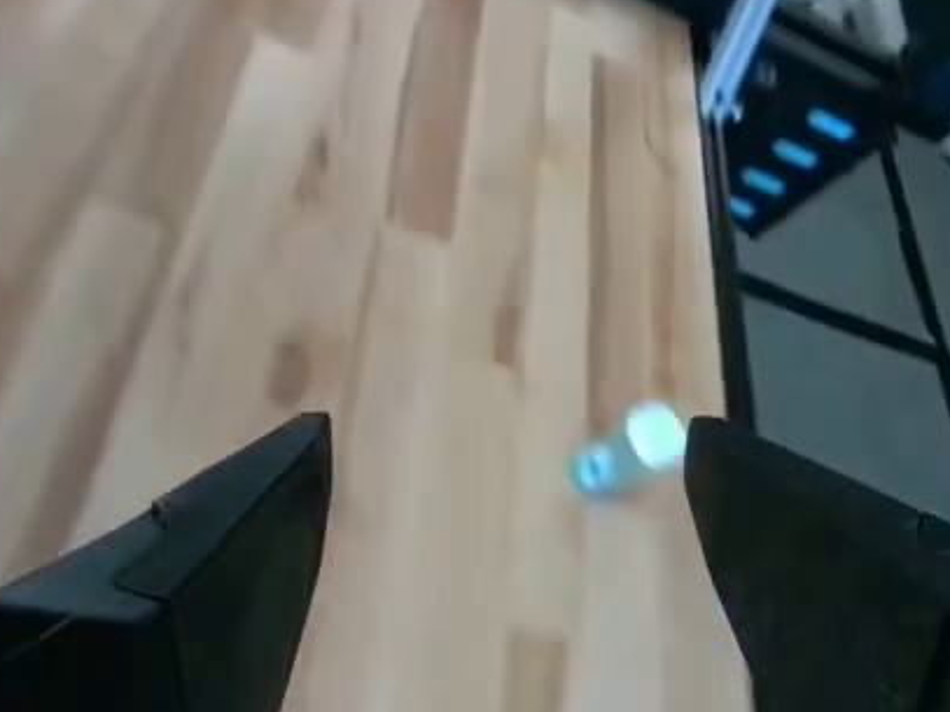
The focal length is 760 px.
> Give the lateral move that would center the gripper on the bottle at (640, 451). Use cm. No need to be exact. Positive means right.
7
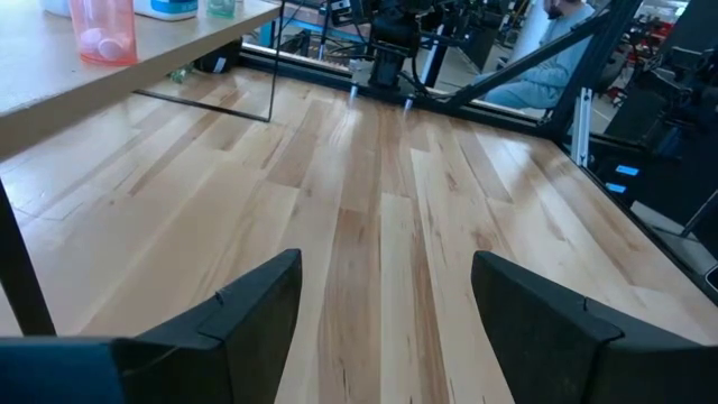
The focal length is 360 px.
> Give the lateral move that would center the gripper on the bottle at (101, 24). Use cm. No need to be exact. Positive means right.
-12
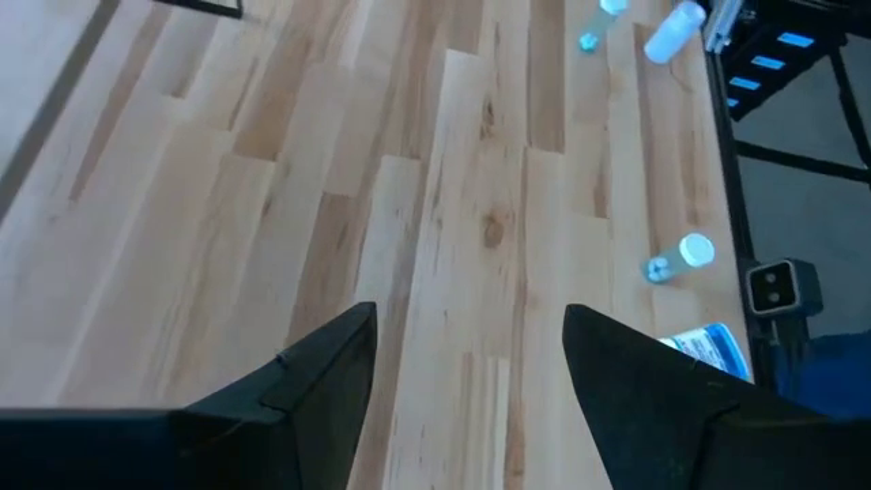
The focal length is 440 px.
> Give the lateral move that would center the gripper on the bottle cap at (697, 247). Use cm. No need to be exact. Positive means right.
20
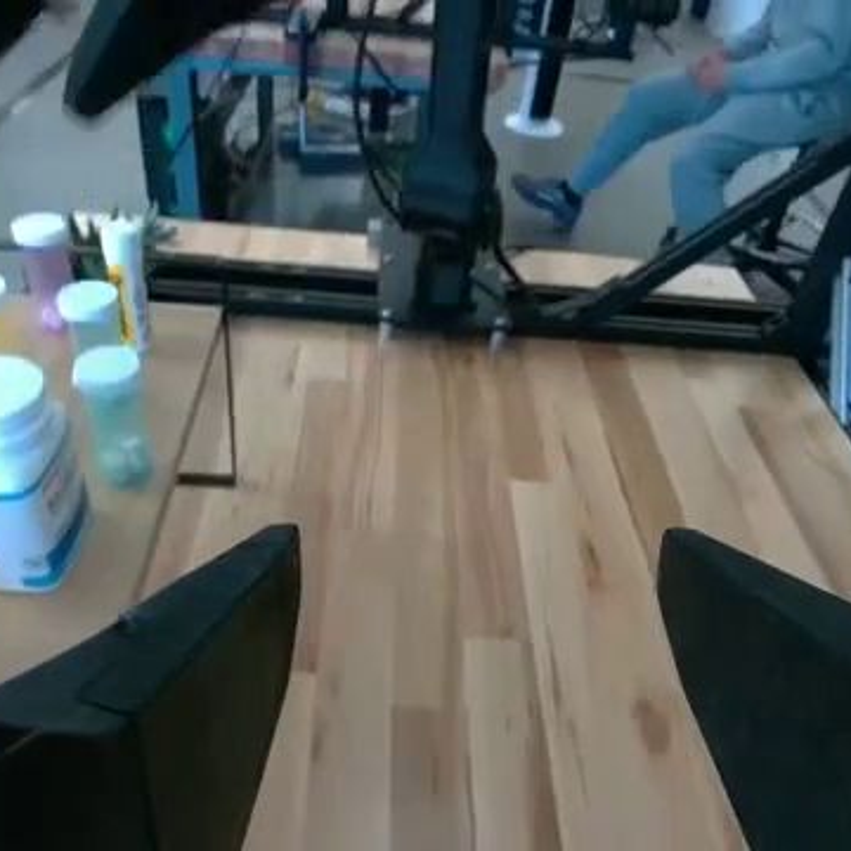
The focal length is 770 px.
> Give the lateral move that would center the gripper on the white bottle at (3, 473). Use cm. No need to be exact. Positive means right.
-16
